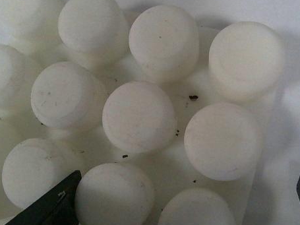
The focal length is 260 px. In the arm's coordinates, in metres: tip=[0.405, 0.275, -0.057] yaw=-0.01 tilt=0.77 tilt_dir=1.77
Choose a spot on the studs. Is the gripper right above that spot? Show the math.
Studs: at (222, 142)
Going straight down, the gripper lands at: (184, 178)
Gap right in the image: about 0.015 m
Gap up in the image: about 0.012 m
Image right, in the arm's axes = (cos(yaw), sin(yaw)) = (cos(-0.01), sin(-0.01)) = (1.000, -0.010)
Image up, in the arm's axes = (-sin(yaw), cos(yaw)) = (0.010, 1.000)
Move = gap right * image right + gap up * image up = 0.015 * (1.000, -0.010) + 0.012 * (0.010, 1.000) = (0.015, 0.012) m
New position = tip + move = (0.405, 0.275) + (0.015, 0.012) = (0.420, 0.287) m
Distance to move = sqrt(0.015^2 + 0.012^2) = 0.019 m
Lined up (within 0.02 m)? 0.019 < 0.02, so yes
